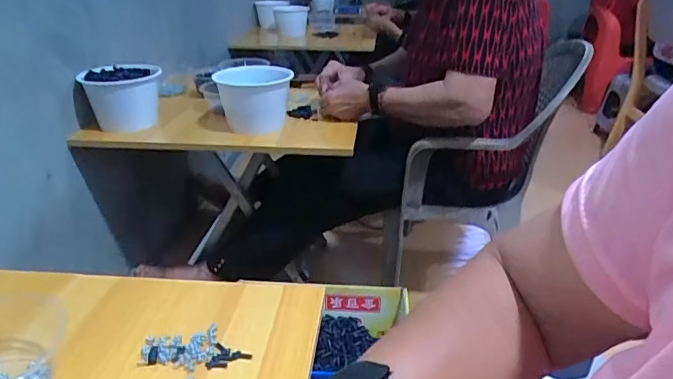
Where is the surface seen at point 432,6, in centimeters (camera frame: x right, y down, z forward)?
(19.6, -37.2, 100.9)

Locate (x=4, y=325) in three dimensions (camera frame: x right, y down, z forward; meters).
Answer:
(-0.331, 0.136, 0.494)

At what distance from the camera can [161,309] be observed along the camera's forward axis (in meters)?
0.538

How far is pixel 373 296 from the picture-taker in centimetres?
111.3

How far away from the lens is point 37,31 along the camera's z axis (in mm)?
839

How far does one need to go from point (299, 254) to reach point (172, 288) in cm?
77.4

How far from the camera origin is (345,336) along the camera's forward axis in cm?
107.7

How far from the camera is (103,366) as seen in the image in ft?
1.527

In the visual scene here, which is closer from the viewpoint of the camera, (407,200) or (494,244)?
(494,244)

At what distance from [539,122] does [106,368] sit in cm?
84.6

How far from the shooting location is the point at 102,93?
993 millimetres

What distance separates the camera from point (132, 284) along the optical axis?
574mm

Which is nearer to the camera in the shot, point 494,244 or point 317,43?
point 494,244

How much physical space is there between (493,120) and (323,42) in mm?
1133

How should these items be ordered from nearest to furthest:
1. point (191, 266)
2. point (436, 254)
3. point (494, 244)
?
1. point (494, 244)
2. point (191, 266)
3. point (436, 254)

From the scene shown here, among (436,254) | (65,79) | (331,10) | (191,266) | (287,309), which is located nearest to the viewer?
(287,309)

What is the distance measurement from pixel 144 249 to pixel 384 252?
85.7 cm

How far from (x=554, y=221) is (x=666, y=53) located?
2.011 meters

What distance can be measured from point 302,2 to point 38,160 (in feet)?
4.682

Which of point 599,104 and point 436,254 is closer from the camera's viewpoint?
point 436,254

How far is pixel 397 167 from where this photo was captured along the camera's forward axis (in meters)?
1.150

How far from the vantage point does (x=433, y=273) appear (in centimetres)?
151.8

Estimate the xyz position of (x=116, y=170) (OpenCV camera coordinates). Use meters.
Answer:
(-0.633, -0.053, 1.422)
